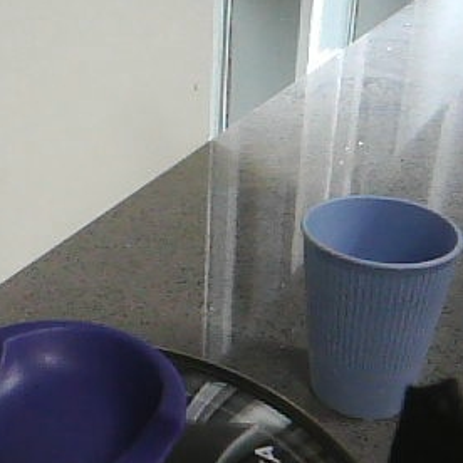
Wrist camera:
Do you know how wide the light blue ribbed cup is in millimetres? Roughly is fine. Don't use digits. seventy-one millimetres
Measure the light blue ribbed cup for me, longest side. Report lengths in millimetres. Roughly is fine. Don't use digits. one hundred twenty-six millimetres
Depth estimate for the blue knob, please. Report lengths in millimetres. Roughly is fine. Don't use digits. one hundred eighty-three millimetres
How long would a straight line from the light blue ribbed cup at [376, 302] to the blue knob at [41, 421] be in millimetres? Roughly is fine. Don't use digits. two hundred eighty-four millimetres
